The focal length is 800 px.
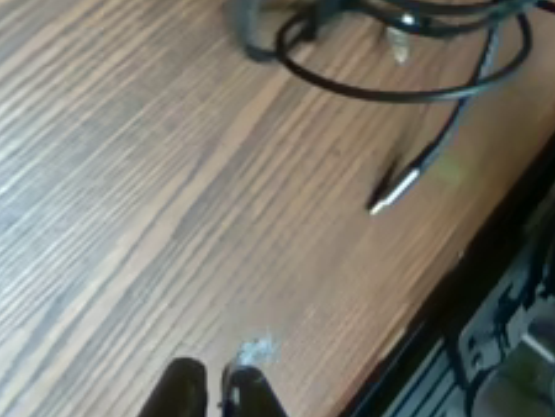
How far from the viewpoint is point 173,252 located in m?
0.295

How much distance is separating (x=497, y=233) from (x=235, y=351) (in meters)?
0.200

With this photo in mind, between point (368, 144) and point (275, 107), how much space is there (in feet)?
0.231

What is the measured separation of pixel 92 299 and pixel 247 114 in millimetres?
86

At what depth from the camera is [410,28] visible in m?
0.337

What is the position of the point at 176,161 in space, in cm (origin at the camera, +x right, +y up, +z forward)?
(-3.6, 1.7, 27.8)

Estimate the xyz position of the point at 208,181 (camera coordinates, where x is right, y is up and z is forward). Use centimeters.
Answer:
(-2.6, 1.0, 29.4)

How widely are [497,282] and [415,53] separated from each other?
15.3 centimetres

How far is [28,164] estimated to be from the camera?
0.767ft

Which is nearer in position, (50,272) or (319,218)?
(50,272)

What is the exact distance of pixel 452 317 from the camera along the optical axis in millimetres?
451

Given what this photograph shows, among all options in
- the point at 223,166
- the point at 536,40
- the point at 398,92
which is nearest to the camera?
the point at 223,166

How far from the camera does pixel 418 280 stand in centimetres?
44.2

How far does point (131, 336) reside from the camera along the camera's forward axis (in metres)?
0.296

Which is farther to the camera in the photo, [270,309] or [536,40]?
[536,40]

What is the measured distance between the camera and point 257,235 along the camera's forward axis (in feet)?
1.074

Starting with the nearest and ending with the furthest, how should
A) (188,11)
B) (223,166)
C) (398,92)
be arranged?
(188,11)
(223,166)
(398,92)

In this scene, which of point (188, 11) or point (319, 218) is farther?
point (319, 218)

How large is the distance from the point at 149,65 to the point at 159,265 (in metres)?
0.077

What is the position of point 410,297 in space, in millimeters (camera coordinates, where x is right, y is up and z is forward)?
(71, -47, 444)

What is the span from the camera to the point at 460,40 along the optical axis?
38.4 cm

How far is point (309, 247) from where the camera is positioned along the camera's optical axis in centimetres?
35.7

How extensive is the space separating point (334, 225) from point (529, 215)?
15.7cm
